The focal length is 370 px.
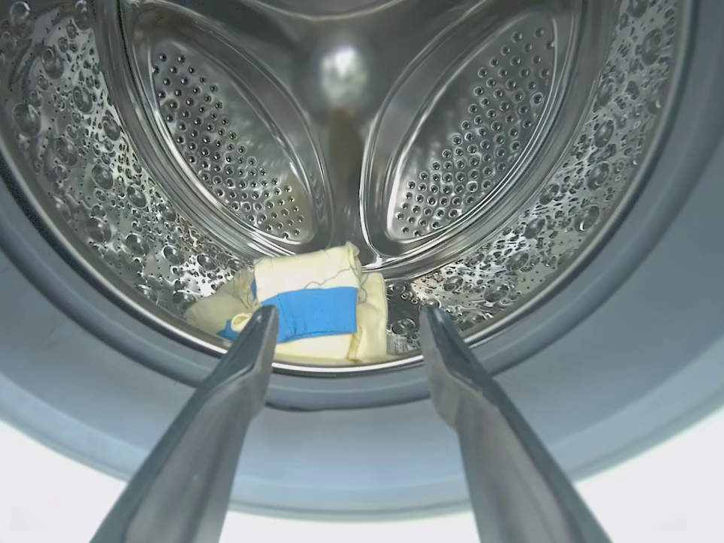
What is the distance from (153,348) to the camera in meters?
0.196

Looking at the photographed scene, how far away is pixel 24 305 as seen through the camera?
0.158 metres

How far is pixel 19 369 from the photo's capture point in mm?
145

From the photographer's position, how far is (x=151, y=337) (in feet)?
0.650

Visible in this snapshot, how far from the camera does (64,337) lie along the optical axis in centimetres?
16.9

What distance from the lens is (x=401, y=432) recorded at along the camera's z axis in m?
0.180

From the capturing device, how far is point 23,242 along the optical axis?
164 mm

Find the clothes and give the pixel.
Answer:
(311, 308)

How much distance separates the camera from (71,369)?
0.162 metres

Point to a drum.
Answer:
(93, 188)
